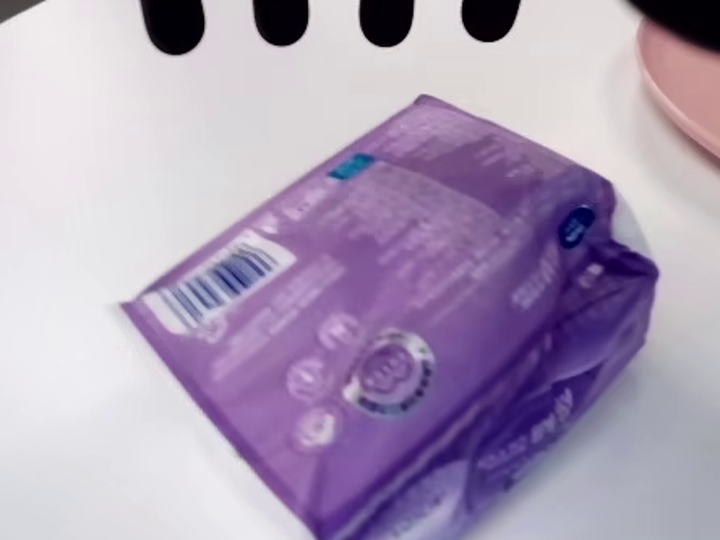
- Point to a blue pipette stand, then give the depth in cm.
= Not found.
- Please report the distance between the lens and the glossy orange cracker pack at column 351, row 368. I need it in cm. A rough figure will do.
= Glossy orange cracker pack not visible.
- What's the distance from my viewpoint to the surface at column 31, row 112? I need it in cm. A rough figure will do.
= 41
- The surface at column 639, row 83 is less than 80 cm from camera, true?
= Yes.
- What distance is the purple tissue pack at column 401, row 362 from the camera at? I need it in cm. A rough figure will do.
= 14
